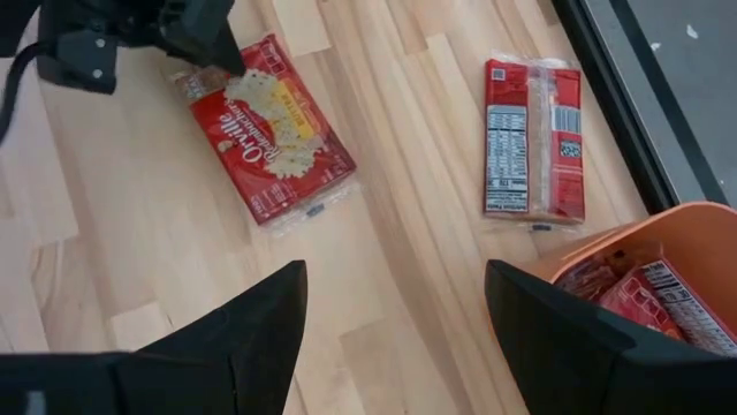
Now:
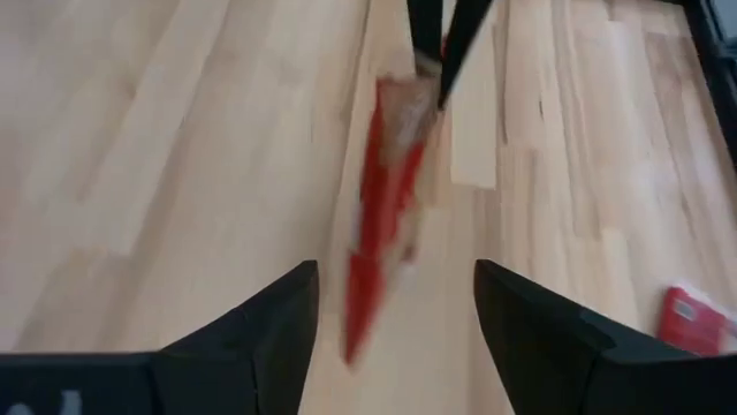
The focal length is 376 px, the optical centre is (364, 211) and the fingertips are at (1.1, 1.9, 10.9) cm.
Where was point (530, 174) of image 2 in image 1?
[354, 19]
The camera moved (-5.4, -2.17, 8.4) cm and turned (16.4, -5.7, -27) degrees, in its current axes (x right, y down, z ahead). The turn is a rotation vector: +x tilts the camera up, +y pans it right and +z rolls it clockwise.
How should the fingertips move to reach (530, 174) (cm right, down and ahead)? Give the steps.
Match in image 1: (354, 19)
Lens distortion: small
With the camera's turn undone = (354, 19) rotated by (-16.4, 5.7, 27) degrees = (447, 158)
Disparity in x = 447 - 530 = -83 px
Pixels from centre = 447 - 364 = 83 px
Depth = (focal length * move right - pixels from centre * move ahead) / disparity = (376 * (-5.4) - 83 * 8.4) / (-83) = (-2030.4 - 697.2) / (-83) = -2727.6 / (-83) = 32.9 cm
Right of the camera = (x - centre x) * depth / focal length = (530 - 364) * 32.9 / 376 = 14.5 cm
Down from the camera = (y - centre y) * depth / focal length = (174 - 211) * 32.9 / 376 = -3.2 cm
From the fingertips = (right, down, depth) - fingertips = (14.5, -3.2, 32.9) - (1.1, 1.9, 10.9) = (13.4, -5.1, 22.0) cm
Between the fingers? no
